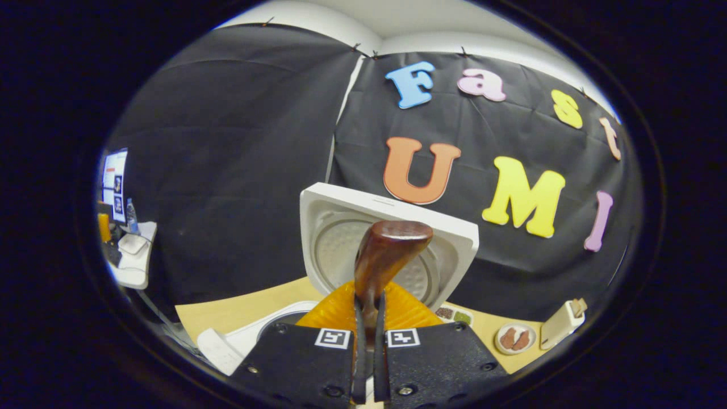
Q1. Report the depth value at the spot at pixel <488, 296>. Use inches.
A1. 21.7 in from the camera.

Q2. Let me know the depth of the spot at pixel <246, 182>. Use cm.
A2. Maybe 82.6 cm.

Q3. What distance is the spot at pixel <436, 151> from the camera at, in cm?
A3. Around 67.5 cm.

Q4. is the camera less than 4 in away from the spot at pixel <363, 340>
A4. yes

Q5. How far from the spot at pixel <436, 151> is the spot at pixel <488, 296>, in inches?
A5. Roughly 28.8 in in a straight line.

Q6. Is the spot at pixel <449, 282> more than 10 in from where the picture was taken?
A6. no

